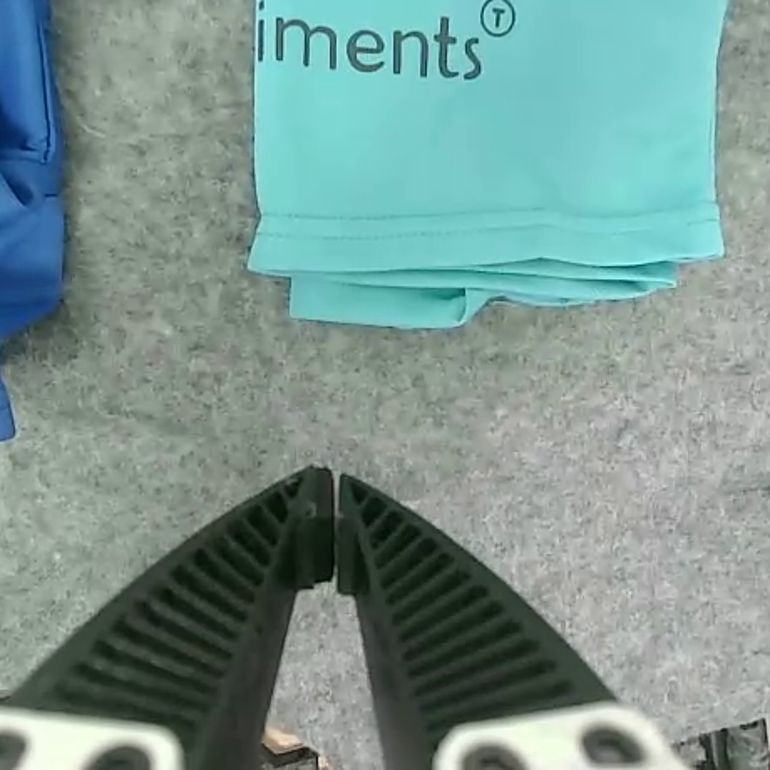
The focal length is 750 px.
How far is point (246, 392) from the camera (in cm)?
26.1
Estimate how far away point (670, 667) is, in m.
0.305
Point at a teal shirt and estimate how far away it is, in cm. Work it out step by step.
Pixel: (491, 133)
Endpoints: (253, 148), (715, 148)
Span in pixels = 715 - 253 = 462 px
Actual span: about 14.8 cm
Distance = focal length * actual span / span in pixels = 750 * 14.8 / 462 = 24.0 cm
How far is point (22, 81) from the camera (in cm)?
22.2
